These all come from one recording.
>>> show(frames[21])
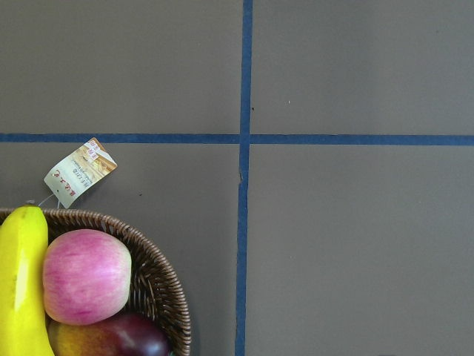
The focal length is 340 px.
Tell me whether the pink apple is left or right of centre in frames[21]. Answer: Left.
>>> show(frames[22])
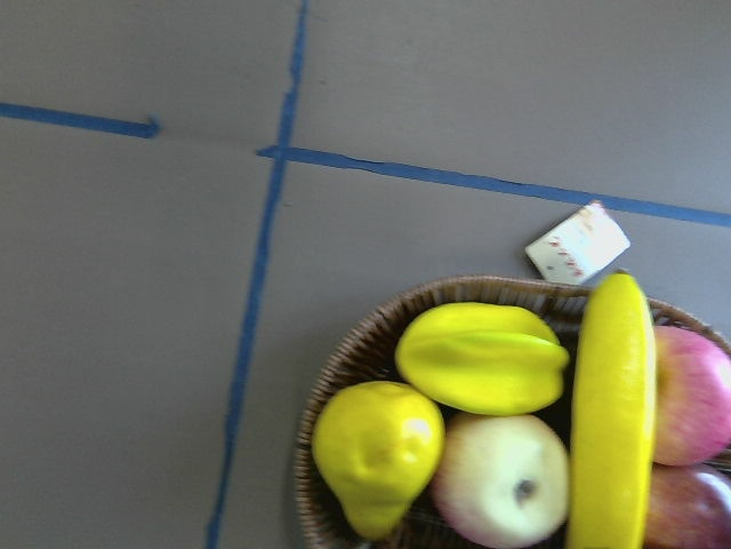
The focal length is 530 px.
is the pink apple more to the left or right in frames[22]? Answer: Right.
